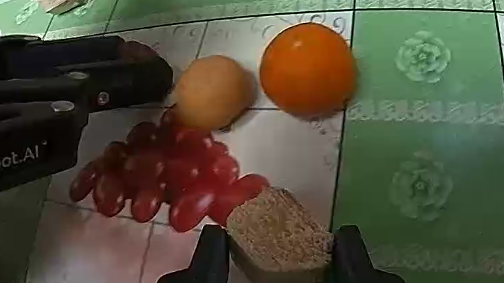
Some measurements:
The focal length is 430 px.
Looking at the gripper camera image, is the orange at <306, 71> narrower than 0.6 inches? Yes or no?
No.

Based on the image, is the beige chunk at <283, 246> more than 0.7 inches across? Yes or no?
Yes.

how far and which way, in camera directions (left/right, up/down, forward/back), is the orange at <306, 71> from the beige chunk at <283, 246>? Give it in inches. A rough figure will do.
Right by 0 inches, up by 2 inches and forward by 1 inch.

